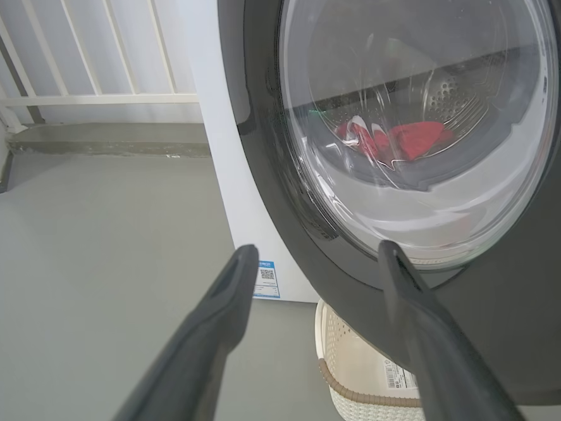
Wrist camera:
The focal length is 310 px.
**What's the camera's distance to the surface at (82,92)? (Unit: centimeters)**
149.0

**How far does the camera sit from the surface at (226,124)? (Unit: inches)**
18.6

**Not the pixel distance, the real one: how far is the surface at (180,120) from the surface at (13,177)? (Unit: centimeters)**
73.0

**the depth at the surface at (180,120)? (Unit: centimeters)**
155.4

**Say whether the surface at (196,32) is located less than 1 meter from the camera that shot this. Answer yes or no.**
yes

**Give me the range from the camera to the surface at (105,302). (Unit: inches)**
30.2

